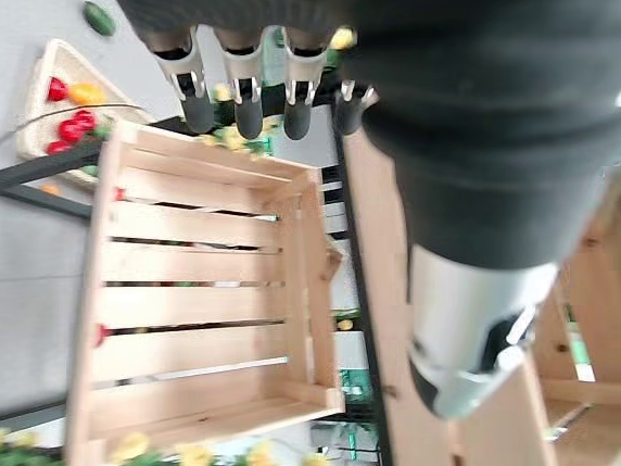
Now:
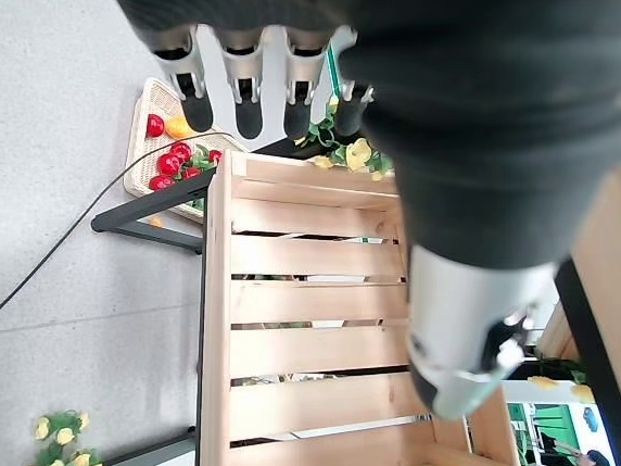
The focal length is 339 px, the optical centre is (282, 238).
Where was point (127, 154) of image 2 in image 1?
[21, 115]
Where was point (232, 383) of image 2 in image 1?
[107, 333]
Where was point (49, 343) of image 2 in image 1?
out of view
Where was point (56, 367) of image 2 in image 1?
out of view
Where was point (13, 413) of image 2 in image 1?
out of view
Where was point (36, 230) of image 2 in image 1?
out of view
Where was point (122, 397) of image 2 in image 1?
out of view
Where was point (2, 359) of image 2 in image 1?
out of view
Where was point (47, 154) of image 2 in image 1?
out of view
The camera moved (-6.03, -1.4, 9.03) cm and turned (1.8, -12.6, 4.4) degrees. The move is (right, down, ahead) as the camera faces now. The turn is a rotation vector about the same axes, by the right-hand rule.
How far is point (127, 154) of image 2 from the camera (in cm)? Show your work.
In image 1: (21, 115)
Lens distortion: small
With the camera's turn undone = (21, 115) rotated by (-1.8, 12.6, -4.4) degrees = (119, 157)
Disparity in x = 119 − 127 = -8 px, too small to triangulate
Estimated depth ≈ 86.2 cm
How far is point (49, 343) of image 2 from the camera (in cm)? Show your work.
In image 1: out of view, so can't triangulate
Estimated depth ≈ 62.6 cm
